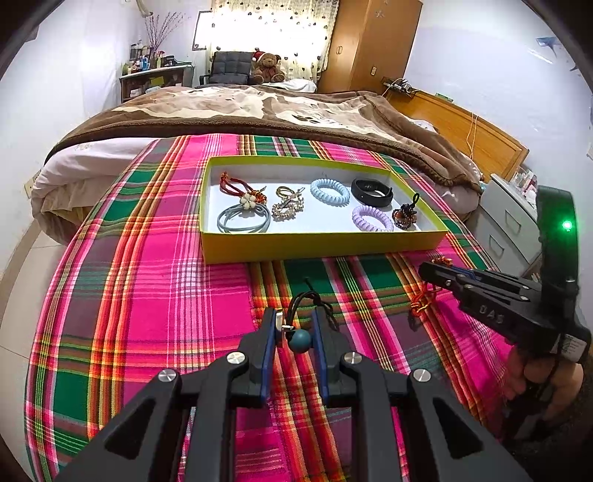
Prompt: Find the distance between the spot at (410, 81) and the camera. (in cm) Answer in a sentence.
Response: It's about 143.0 centimetres away.

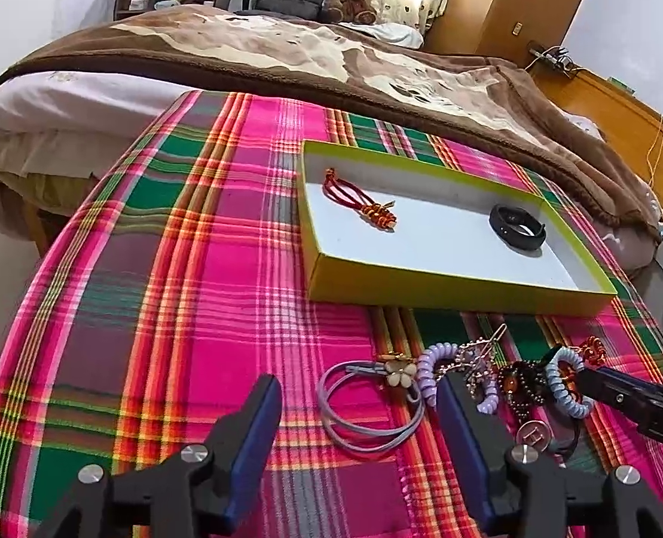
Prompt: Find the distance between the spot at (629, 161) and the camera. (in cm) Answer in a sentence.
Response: It's about 114.4 centimetres away.

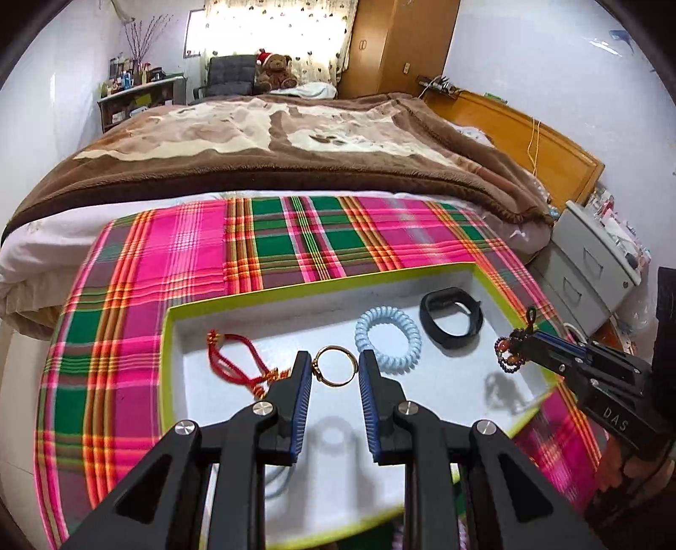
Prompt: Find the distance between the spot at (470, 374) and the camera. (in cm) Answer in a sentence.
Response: It's about 18.4 centimetres away.

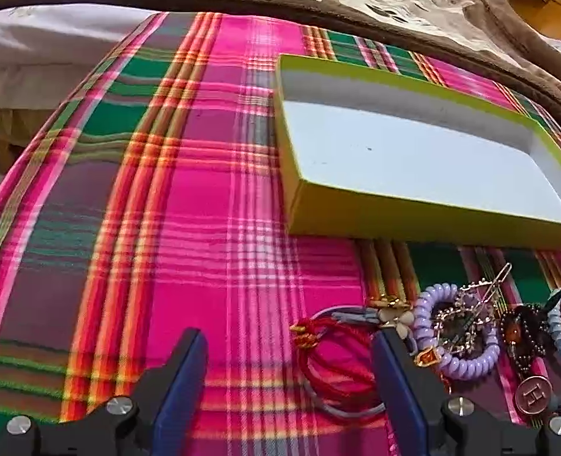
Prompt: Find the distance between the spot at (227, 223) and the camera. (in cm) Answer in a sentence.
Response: It's about 17.5 centimetres away.

